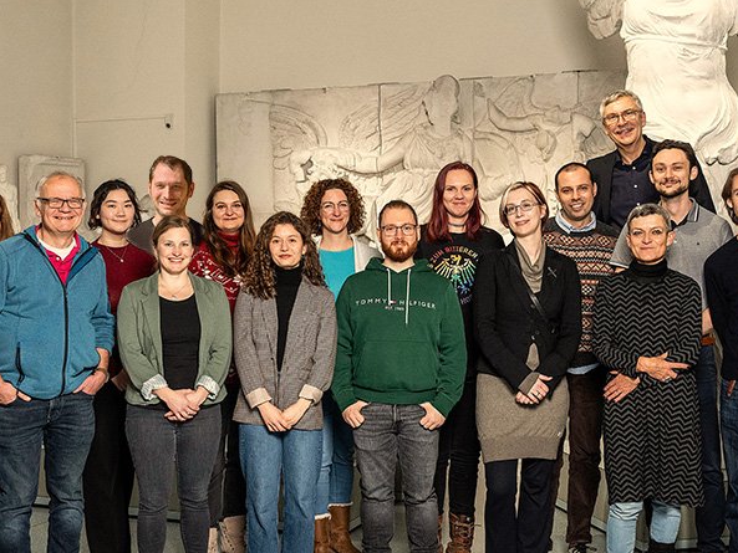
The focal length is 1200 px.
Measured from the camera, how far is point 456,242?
4800 mm

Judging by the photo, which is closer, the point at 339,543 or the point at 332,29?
the point at 339,543

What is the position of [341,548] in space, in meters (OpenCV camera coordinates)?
(-0.11, 1.14, 5.05)

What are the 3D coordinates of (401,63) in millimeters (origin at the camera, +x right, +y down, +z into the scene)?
(281, -1844, 10403)

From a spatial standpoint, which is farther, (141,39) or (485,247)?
(141,39)

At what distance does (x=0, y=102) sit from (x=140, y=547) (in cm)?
671

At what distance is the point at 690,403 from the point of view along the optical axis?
4.27m

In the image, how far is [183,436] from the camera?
4315 mm

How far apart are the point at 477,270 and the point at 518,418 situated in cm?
58

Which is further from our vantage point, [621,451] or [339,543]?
[339,543]

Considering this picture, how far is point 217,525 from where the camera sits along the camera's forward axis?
4928 mm

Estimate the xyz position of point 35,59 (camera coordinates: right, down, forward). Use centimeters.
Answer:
(-291, -190, 1054)

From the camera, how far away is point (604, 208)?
518cm

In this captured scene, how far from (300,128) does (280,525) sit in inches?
210

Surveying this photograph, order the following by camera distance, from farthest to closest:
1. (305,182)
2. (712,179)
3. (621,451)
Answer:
1. (305,182)
2. (712,179)
3. (621,451)

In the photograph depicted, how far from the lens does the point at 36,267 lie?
13.6 ft

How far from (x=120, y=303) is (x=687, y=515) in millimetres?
2643

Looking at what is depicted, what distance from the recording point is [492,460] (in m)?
4.32

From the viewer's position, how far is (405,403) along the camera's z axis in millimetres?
4377

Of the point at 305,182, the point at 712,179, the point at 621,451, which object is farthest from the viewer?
the point at 305,182

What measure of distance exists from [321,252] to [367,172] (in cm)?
532

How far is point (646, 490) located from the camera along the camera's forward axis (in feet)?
13.8

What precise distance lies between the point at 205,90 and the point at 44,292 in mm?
6944
